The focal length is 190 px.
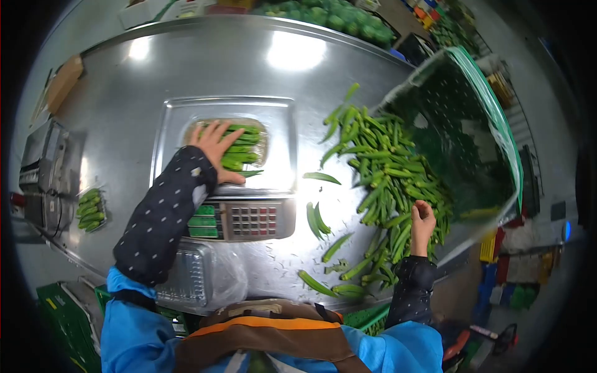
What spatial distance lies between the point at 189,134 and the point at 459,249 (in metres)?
0.877

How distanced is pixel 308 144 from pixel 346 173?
14.6 cm

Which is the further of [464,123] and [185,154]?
[464,123]

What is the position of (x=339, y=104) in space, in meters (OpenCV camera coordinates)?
(0.135, -0.269, 0.615)

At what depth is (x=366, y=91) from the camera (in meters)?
0.675

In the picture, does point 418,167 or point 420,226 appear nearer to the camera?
point 420,226

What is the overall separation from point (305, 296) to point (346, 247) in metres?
0.189

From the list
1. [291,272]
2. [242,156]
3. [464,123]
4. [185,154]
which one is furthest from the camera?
[464,123]

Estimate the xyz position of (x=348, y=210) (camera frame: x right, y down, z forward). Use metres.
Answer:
(0.144, 0.084, 0.559)

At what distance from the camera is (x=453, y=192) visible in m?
0.699

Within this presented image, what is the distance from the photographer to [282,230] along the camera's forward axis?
17.95 inches

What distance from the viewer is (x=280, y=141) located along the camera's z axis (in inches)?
16.43

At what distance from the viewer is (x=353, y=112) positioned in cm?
60.4

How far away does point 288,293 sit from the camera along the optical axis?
469 mm

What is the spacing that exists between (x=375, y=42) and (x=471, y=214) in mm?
1681

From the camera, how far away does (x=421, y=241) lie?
1.173 feet

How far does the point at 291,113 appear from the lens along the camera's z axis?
0.432 m

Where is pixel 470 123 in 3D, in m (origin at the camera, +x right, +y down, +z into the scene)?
(0.777, -0.269, 0.578)

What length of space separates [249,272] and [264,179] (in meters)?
0.266

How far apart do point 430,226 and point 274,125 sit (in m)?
0.441

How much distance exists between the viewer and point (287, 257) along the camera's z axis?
0.487 m

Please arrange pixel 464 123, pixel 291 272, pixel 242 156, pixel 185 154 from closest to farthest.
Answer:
pixel 185 154, pixel 242 156, pixel 291 272, pixel 464 123

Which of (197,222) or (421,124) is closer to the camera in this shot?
(197,222)
